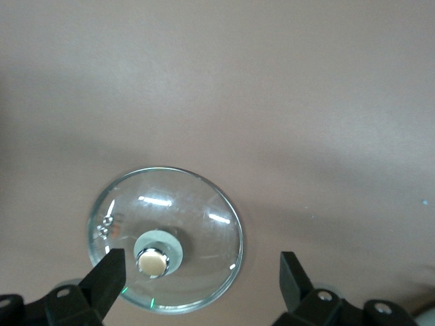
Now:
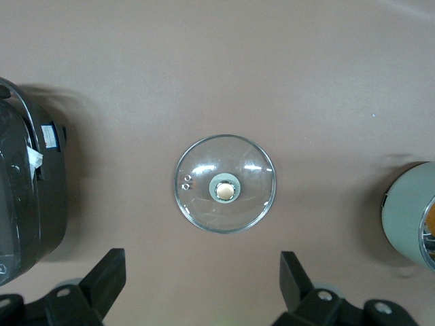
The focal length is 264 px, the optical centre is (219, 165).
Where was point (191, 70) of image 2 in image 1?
[152, 55]
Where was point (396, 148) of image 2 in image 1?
out of view
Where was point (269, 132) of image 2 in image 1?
[252, 183]
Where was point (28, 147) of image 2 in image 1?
out of view
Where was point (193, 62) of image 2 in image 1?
[159, 42]
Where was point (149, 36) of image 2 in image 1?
out of view
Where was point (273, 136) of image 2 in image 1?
[257, 191]
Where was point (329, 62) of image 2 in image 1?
[379, 100]
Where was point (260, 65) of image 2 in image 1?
[266, 76]
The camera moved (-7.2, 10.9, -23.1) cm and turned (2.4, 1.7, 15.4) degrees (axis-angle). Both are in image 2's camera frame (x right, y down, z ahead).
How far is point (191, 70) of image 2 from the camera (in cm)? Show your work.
Match in image 1: (152, 55)
Lens distortion: small
With the camera's turn undone = (152, 55) rotated by (-2.4, -1.7, -15.4) degrees = (119, 89)
Disparity in x = 119 - 191 = -72 px
Pixels from centre = 119 - 219 = -100 px
Depth = (focal length * move right - pixels from centre * move ahead) / disparity = (264 * (-7.2) - (-100) * (-23.1)) / (-72) = (-1900.8 - 2310) / (-72) = -4210.8 / (-72) = 58.5 cm
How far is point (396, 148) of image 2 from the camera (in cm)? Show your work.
Match in image 1: out of view, so can't triangulate
Depth ~ 63.0 cm
